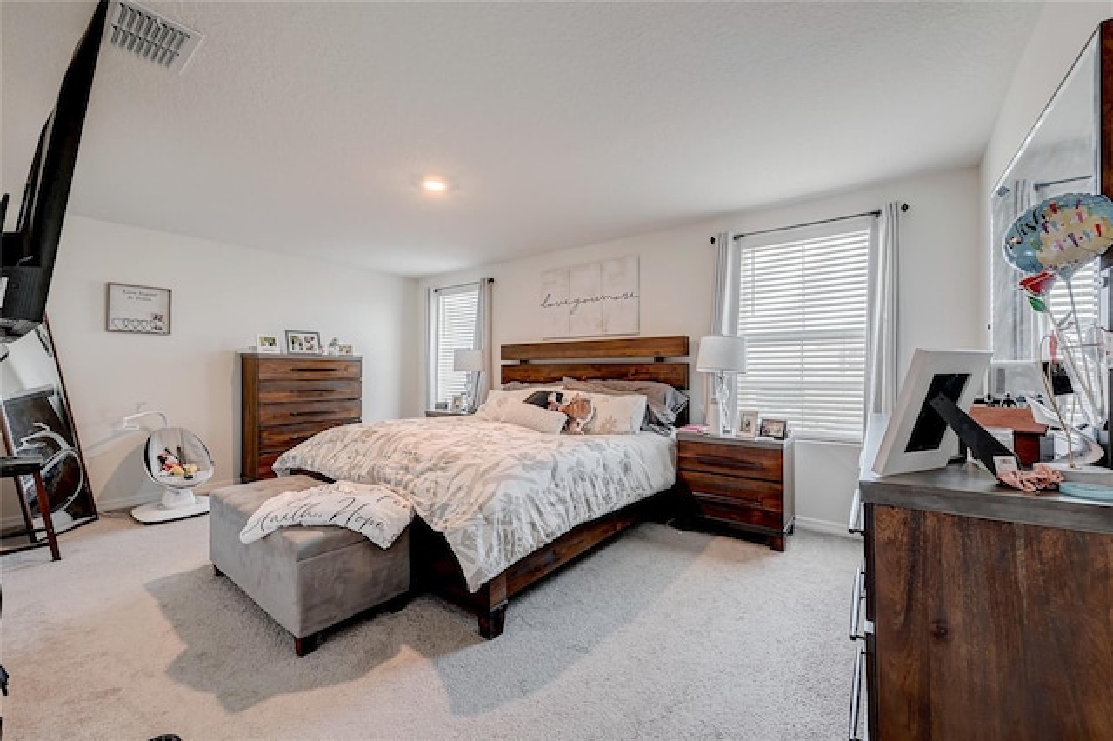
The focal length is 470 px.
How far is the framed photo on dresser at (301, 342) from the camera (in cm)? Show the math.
Opposite edges: (285, 342), (320, 343)
Actual span ≈ 37.5 cm
Span in pixels = sqrt((320 - 285)^2 + (343 - 342)^2) = 35 px
Depth = focal length * actual span / span in pixels = 470 * 37.5 / 35 = 503.6 cm
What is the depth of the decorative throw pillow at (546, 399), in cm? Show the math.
Opposite edges: (523, 400), (562, 402)
Actual span ≈ 31.0 cm
Span in pixels = sqrt((562 - 523)^2 + (402 - 400)^2) = 39 px
Depth = focal length * actual span / span in pixels = 470 * 31.0 / 39 = 373.6 cm
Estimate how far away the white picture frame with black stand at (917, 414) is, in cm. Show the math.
Opposite edges: (989, 351), (875, 475)
Actual span ≈ 35.7 cm
Span in pixels = sqrt((989 - 875)^2 + (475 - 351)^2) = 168 px
Depth = focal length * actual span / span in pixels = 470 * 35.7 / 168 = 99.9 cm
